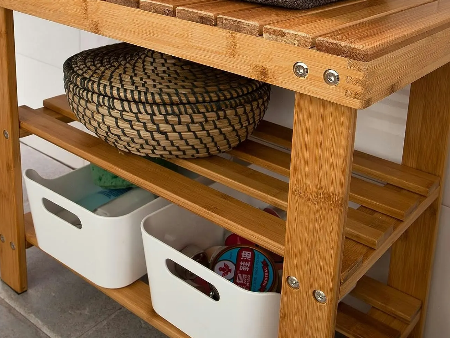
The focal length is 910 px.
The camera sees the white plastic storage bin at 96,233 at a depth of 108.2 cm.
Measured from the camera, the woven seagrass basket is 99.6 cm away.
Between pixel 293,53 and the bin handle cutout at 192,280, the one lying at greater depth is the bin handle cutout at 192,280.
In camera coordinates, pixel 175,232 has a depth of 110.9 cm.
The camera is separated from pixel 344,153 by 81.4 cm.
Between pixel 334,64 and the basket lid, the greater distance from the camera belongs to the basket lid.
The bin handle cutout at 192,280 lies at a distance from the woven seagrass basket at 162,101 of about 25.0 cm.
